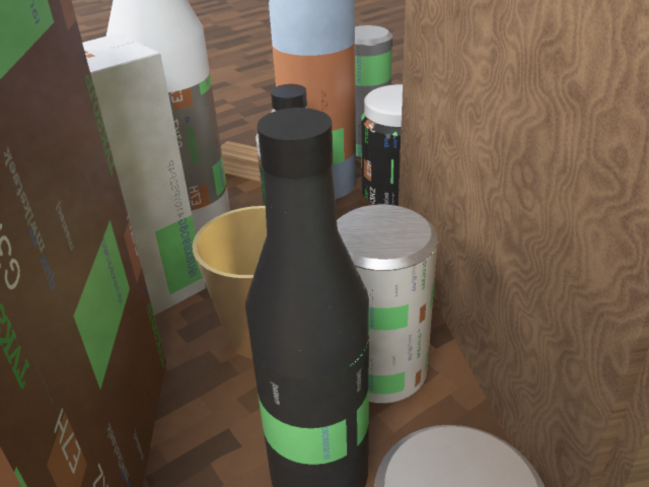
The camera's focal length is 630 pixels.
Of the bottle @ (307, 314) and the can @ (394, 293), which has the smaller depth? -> The bottle
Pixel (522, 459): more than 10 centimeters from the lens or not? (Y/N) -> Y
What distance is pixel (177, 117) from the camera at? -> Around 51.0 centimeters
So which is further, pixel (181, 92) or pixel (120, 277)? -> Pixel (181, 92)
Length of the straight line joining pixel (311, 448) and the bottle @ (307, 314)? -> Around 8.9 centimeters
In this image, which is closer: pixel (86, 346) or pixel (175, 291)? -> Pixel (86, 346)
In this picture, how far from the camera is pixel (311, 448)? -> Around 32.8 centimeters
